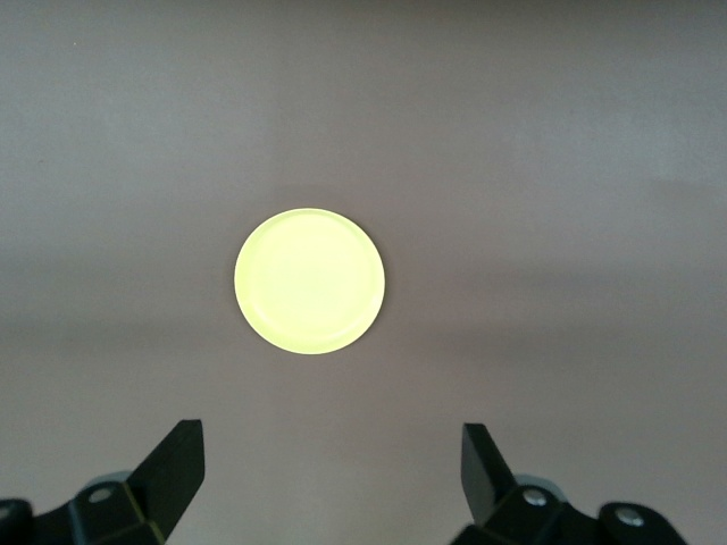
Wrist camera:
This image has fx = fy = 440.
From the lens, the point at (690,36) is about 50.8 centimeters away.
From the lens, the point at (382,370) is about 58.6 centimeters away.
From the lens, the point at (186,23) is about 50.0 centimeters away.
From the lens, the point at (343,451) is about 60.9 centimeters away.
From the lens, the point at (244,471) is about 61.4 centimeters away.
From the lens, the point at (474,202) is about 54.3 centimeters away.
